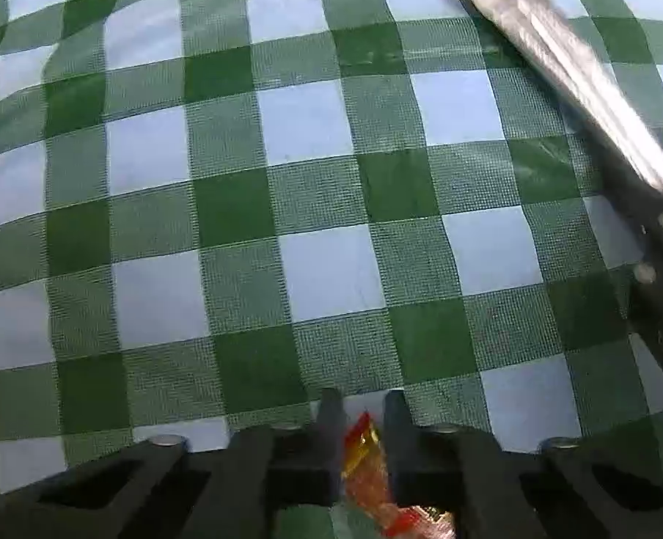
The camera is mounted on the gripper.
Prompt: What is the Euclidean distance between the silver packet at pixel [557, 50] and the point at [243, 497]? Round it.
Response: Around 0.20 m, point to point.

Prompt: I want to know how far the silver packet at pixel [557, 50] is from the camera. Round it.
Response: Roughly 0.20 m from the viewpoint.

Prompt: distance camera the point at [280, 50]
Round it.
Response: Roughly 0.20 m.

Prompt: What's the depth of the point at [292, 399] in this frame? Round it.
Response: 0.17 m.

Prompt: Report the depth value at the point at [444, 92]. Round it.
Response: The camera is 0.20 m from the point at [444, 92].

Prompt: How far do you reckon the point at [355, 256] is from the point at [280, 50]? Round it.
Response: I'd say 0.09 m.

